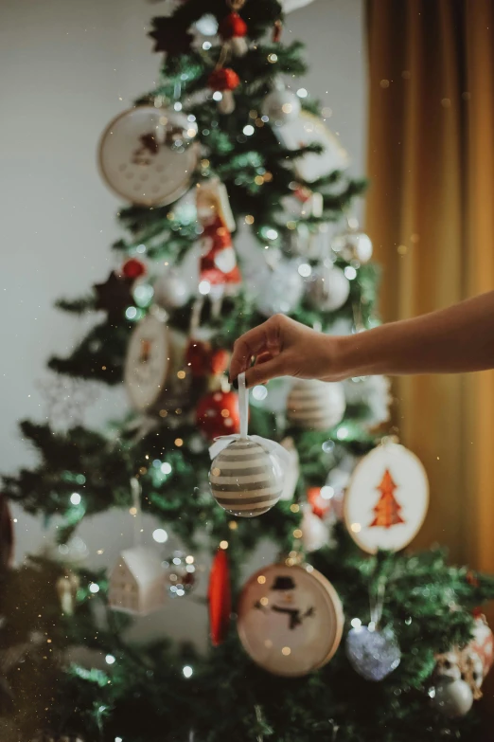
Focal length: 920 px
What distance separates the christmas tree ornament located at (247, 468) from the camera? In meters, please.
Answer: The estimated depth of the christmas tree ornament located at (247, 468) from the camera is 0.932 m.
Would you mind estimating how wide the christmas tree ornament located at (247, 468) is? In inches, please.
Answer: Measured across, the christmas tree ornament located at (247, 468) comes to 3.2 in.
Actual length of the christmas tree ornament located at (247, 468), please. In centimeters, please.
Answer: The longest visible dimension of the christmas tree ornament located at (247, 468) is 14.5 cm.
